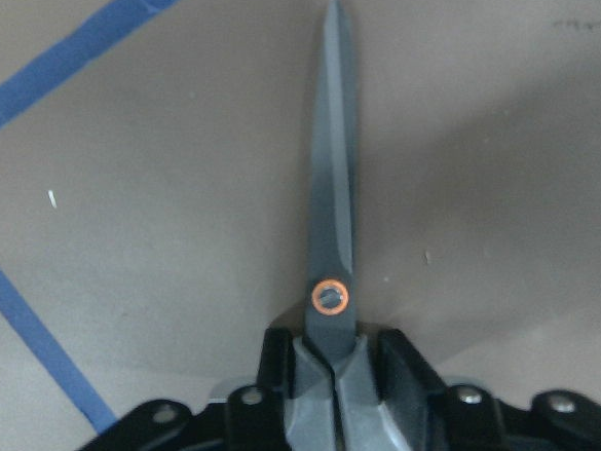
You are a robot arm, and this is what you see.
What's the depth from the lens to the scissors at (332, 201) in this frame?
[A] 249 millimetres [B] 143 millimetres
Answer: [B]
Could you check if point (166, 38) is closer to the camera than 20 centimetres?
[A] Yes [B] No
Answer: [A]
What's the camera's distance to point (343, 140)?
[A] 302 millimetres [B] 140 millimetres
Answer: [B]
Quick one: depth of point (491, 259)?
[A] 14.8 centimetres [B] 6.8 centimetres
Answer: [A]
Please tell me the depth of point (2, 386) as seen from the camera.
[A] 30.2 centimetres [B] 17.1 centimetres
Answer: [B]
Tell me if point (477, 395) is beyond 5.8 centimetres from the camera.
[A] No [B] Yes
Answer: [B]
